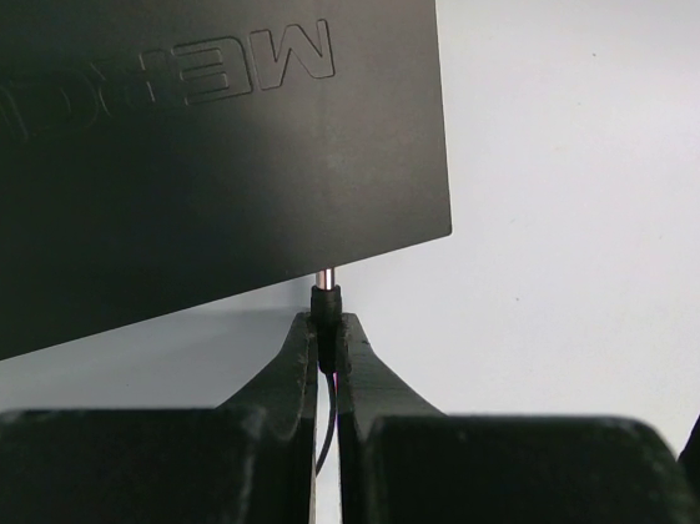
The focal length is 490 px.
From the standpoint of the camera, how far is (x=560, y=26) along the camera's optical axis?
144 millimetres

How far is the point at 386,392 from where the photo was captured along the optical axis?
0.285ft

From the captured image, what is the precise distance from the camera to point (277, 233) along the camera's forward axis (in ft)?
0.374

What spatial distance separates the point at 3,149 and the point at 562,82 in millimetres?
148

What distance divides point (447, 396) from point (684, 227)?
11.3 cm

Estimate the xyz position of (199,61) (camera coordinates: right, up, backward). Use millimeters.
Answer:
(-30, 40, -97)

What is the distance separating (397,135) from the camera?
0.115 m

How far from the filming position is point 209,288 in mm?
113

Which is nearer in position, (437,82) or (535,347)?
(437,82)

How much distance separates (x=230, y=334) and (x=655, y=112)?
6.23 inches

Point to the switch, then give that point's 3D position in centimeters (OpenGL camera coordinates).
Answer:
(181, 152), at (-3.5, 2.3, -10.2)

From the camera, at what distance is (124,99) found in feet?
0.311

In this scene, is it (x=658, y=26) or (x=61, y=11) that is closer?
(x=61, y=11)

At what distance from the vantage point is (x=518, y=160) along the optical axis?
15.6 cm

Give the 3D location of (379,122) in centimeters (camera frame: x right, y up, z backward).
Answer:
(0.7, 3.2, -11.3)

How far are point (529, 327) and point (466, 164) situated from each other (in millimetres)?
71

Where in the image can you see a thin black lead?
(332,416)

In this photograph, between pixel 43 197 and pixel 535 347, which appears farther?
pixel 535 347

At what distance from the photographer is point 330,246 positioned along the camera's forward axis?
0.390 feet
